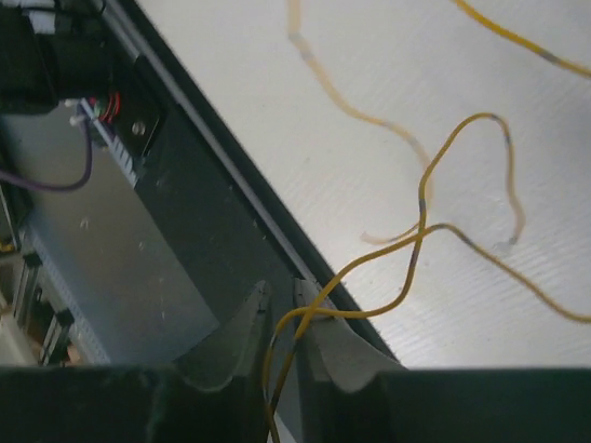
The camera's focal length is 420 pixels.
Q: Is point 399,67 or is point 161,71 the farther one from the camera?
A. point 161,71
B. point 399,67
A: A
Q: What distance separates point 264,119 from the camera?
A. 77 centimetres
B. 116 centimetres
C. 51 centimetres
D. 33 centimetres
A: D
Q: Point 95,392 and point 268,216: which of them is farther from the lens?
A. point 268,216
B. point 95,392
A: A
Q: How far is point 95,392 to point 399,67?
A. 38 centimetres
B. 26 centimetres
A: B
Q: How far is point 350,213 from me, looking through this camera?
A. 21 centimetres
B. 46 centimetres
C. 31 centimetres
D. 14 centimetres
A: C
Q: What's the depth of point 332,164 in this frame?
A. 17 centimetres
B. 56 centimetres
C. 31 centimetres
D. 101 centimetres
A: C
